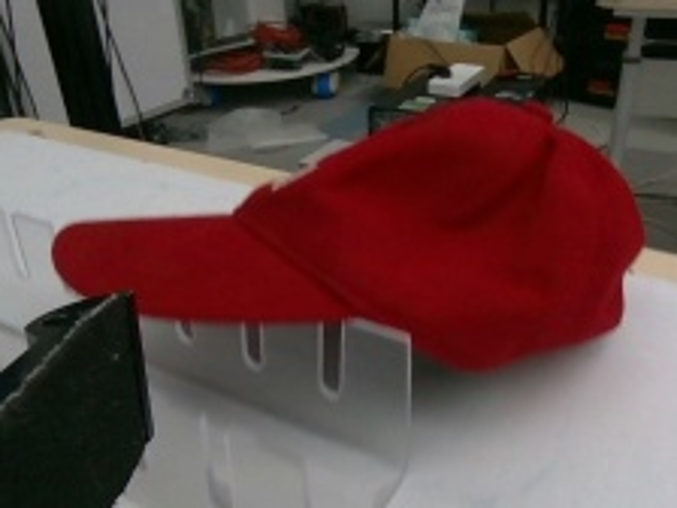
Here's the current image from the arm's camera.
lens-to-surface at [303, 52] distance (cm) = 308.1
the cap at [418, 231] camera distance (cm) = 27.1
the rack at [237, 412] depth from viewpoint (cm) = 29.2
